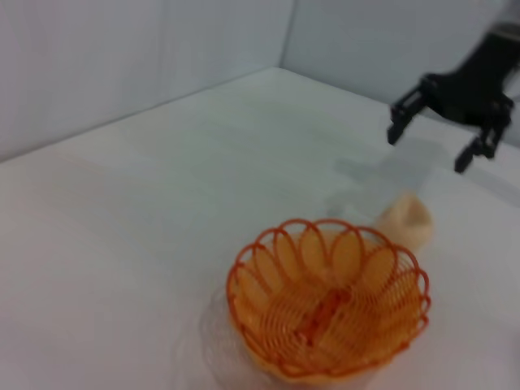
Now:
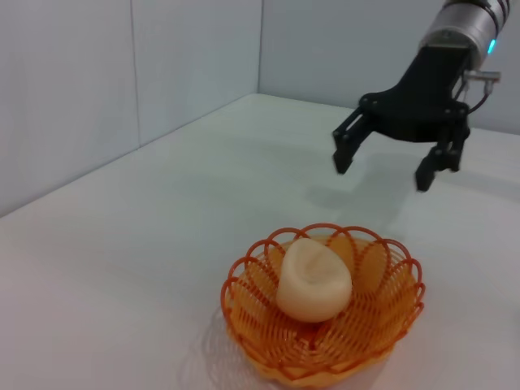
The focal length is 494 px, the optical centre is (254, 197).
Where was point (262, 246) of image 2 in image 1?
[272, 234]
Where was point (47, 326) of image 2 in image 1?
[46, 282]
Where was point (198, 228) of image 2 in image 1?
[206, 202]
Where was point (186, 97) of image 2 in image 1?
[208, 62]
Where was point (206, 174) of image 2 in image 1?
[220, 146]
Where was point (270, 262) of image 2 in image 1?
[278, 251]
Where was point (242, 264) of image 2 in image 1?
[250, 250]
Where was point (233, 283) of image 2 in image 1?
[239, 269]
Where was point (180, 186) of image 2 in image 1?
[192, 155]
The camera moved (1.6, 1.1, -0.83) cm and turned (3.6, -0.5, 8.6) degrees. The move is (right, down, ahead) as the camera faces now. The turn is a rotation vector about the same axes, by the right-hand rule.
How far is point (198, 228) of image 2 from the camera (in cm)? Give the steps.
In image 1: (206, 202)
Lens distortion: small
Without the rotation = (206, 202) rotated by (-3.6, 0.5, -8.6) degrees = (214, 240)
Shift in x = 214 - 198 = 16 px
Pixels from centre = 214 - 254 = -40 px
Depth = (focal length * move right - pixels from centre * move ahead) / shift = (494 * 1.6 - (-40) * (-0.83)) / 16 = (790.4 - 33.2) / 16 = 757.2 / 16 = 47.3 cm
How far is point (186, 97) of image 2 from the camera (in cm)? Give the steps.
In image 1: (208, 62)
Lens distortion: small
Without the rotation = (208, 62) rotated by (-3.6, 0.5, -8.6) degrees = (196, 103)
Shift in x = 196 - 186 = 10 px
Pixels from centre = 196 - 254 = -58 px
Depth = (focal length * move right - pixels from centre * move ahead) / shift = (494 * 1.6 - (-58) * (-0.83)) / 10 = (790.4 - 48.14) / 10 = 742.26 / 10 = 74.2 cm
